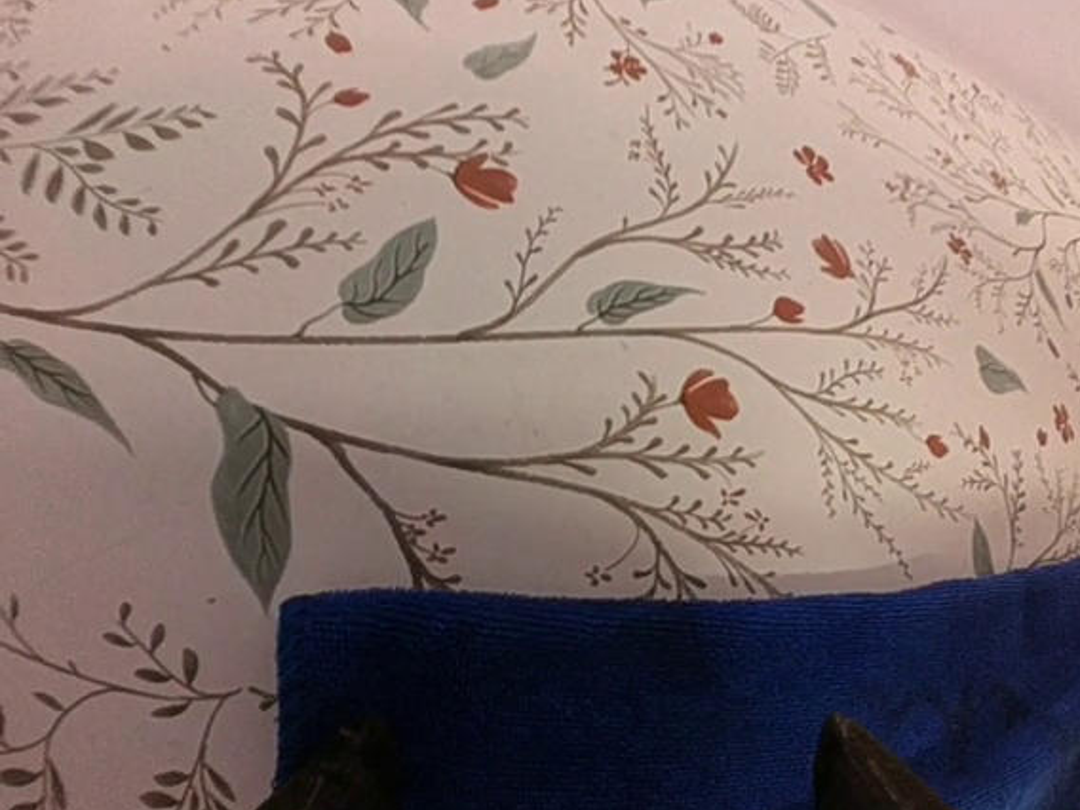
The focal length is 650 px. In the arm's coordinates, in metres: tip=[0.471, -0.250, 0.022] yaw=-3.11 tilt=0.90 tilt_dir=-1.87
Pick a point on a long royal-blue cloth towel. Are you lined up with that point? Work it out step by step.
Long royal-blue cloth towel: pixel (594, 746)
Spot straight below the gripper: (577, 748)
Error right in the image ≈ 0.003 m
Error up in the image ≈ 0.001 m
Image right, in the arm's axes = (cos(yaw), sin(yaw)) = (cos(-3.11), sin(-3.11)) = (-1.000, -0.032)
Image up, in the arm's axes = (-sin(yaw), cos(yaw)) = (0.032, -1.000)
Move = error right · image right + error up · image up = 0.003 · (-1.000, -0.032) + 0.001 · (0.032, -1.000) = (-0.003, -0.001) m
New position = tip + move = (0.471, -0.250) + (-0.003, -0.001) = (0.468, -0.251) m
Distance to move = √((-0.003)² + (-0.001)²) = 0.003 m
Lined up (within 0.02 m)? 0.003 < 0.02, so yes
